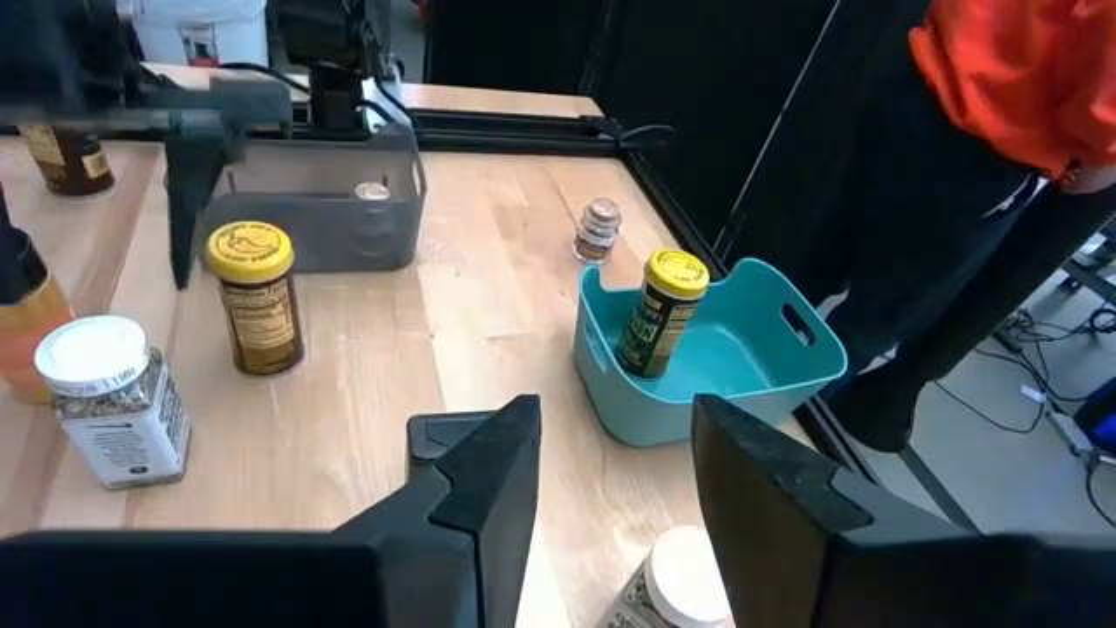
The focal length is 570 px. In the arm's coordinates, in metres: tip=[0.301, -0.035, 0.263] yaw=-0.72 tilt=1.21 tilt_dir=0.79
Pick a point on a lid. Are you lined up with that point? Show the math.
Lid: pixel (91, 354)
Going straight down, the gripper lands: below the picture
Error right in the picture: about -0.224 m
Error up in the picture: about 0.125 m
Picture right, in the arm's axes = (cos(yaw), sin(yaw)) = (cos(-0.72), sin(-0.72)) = (0.752, -0.659)
Picture up, in the arm's axes = (-sin(yaw), cos(yaw)) = (0.659, 0.752)
Move = error right * picture right + error up * picture up = -0.224 * (0.752, -0.659) + 0.125 * (0.659, 0.752) = (-0.086, 0.242) m
Target = tip + move = (0.301, -0.035) + (-0.086, 0.242) = (0.215, 0.207) m
Distance to move = sqrt((-0.086)^2 + 0.242^2) = 0.257 m
Lined up (within 0.02 m)? 0.257 >= 0.02, so no
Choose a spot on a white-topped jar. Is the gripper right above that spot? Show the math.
White-topped jar: pixel (122, 417)
Going straight down, the gripper lands: below the picture
Error right in the picture: about -0.214 m
Error up in the picture: about 0.114 m
Picture right, in the arm's axes = (cos(yaw), sin(yaw)) = (cos(-0.72), sin(-0.72)) = (0.752, -0.659)
Picture up, in the arm's axes = (-sin(yaw), cos(yaw)) = (0.659, 0.752)
Move = error right * picture right + error up * picture up = -0.214 * (0.752, -0.659) + 0.114 * (0.659, 0.752) = (-0.086, 0.227) m
Target = tip + move = (0.301, -0.035) + (-0.086, 0.227) = (0.215, 0.192) m
Distance to move = sqrt((-0.086)^2 + 0.227^2) = 0.243 m
Lined up (within 0.02 m)? 0.243 >= 0.02, so no
